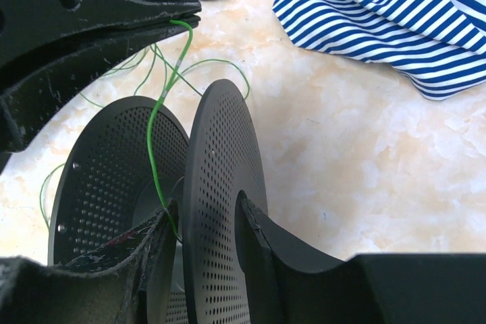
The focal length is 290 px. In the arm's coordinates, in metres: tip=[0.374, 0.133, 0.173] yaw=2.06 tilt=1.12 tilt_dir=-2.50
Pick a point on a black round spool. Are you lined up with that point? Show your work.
Black round spool: at (224, 170)
Going straight down, the gripper lands at: (209, 204)
Gap right in the picture ≈ 0.009 m
Gap up in the picture ≈ 0.017 m
Picture right, in the arm's axes = (cos(yaw), sin(yaw)) = (cos(2.06), sin(2.06)) = (-0.470, 0.883)
Picture up, in the arm's axes = (-sin(yaw), cos(yaw)) = (-0.883, -0.470)
Move = gap right * picture right + gap up * picture up = 0.009 * (-0.470, 0.883) + 0.017 * (-0.883, -0.470) = (-0.019, 0.000) m
Target = tip + move = (0.374, 0.133) + (-0.019, 0.000) = (0.355, 0.133) m
Distance to move = sqrt((-0.019)^2 + 0.000^2) = 0.019 m
Lined up (within 0.02 m)? 0.019 < 0.02, so yes
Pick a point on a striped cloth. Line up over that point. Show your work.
Striped cloth: at (437, 37)
Going straight down, the gripper lands at: (209, 204)
Gap right in the picture ≈ 0.159 m
Gap up in the picture ≈ 0.142 m
Picture right, in the arm's axes = (cos(yaw), sin(yaw)) = (cos(2.06), sin(2.06)) = (-0.470, 0.883)
Picture up, in the arm's axes = (-sin(yaw), cos(yaw)) = (-0.883, -0.470)
Move = gap right * picture right + gap up * picture up = 0.159 * (-0.470, 0.883) + 0.142 * (-0.883, -0.470) = (-0.200, 0.074) m
Target = tip + move = (0.374, 0.133) + (-0.200, 0.074) = (0.174, 0.207) m
Distance to move = sqrt((-0.200)^2 + 0.074^2) = 0.213 m
Lined up before moving (within 0.02 m)? 0.213 >= 0.02, so no
